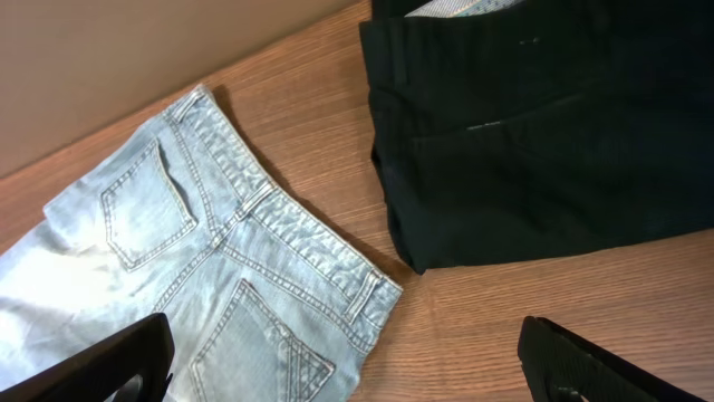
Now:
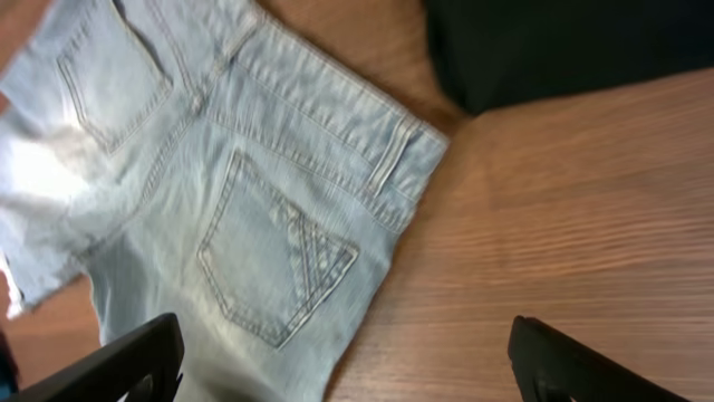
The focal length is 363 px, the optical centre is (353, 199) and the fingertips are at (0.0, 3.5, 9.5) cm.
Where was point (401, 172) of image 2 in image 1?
[370, 307]
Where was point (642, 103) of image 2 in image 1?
[524, 271]
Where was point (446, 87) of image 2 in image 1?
[400, 252]
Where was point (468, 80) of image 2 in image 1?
[412, 254]
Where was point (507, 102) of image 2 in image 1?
[438, 268]
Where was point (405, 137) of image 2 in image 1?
[373, 283]
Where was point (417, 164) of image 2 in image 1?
[381, 302]
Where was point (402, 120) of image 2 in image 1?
[371, 270]
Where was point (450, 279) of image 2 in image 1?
[405, 394]
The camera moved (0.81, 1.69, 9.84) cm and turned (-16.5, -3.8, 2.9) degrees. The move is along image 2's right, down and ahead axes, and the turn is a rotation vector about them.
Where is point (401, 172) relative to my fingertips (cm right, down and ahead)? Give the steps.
In image 1: (370, 307)
Lens distortion: small
Without the rotation = (370, 307) rotated by (16.5, 3.8, -2.9) degrees = (396, 198)
Disparity in y = 198 − 172 = 26 px
Pixels from centre = 198 − 199 = -1 px
Depth = (focal length × move down − pixels from centre × move ahead) ÷ disparity = (363 × 1.69 − (-1) × 9.84) ÷ 26 = (613.47 − (-9.84)) ÷ 26 = 623.31 ÷ 26 = 24.0 cm
Right of the camera = (x − centre x) × depth ÷ focal length = (401 − 353) × 24.0 ÷ 363 = 3.2 cm
Down from the camera = (y − centre y) × depth ÷ focal length = (172 − 199) × 24.0 ÷ 363 = -1.8 cm
Offset = (right, down, depth) − fingertips = (3.2, -1.8, 24.0) − (0.0, 3.5, 9.5) = (3.2, -5.3, 14.5) cm
Between the fingers? no
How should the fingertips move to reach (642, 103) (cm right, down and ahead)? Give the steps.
In image 1: (524, 271)
Lens distortion: small
Without the rotation = (524, 271) rotated by (16.5, 3.8, -2.9) degrees = (553, 157)
Disparity in x = 553 − 642 = -89 px
Pixels from centre = 553 − 353 = 200 px
Depth = (focal length × move right − pixels from centre × move ahead) ÷ disparity = (363 × 0.81 − 200 × 9.84) ÷ (-89) = (294.03 − 1968) ÷ (-89) = -1673.97 ÷ (-89) = 18.8 cm
Right of the camera ≈ 15.1 cm
Down from the camera ≈ -5.1 cm
Offset = (right, down, depth) − fingertips = (15.1, -5.1, 18.8) − (0.0, 3.5, 9.5) = (15.1, -8.6, 9.3) cm
Between the fingers? no
